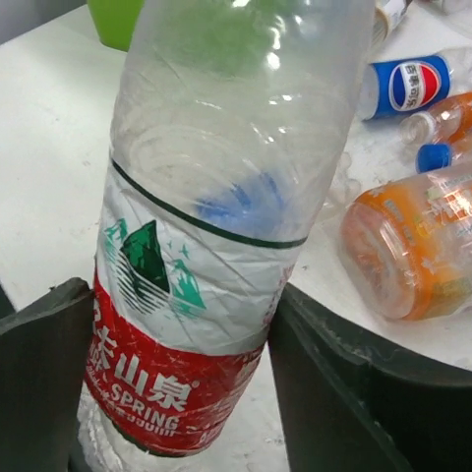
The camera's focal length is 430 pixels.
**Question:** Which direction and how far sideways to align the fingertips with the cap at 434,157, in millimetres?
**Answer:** Right by 225 mm.

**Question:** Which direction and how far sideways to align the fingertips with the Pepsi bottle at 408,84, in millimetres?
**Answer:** Right by 224 mm.

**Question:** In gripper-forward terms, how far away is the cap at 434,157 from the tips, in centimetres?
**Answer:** 21.5 cm.

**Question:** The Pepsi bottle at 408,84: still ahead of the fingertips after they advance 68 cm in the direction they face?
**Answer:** No.

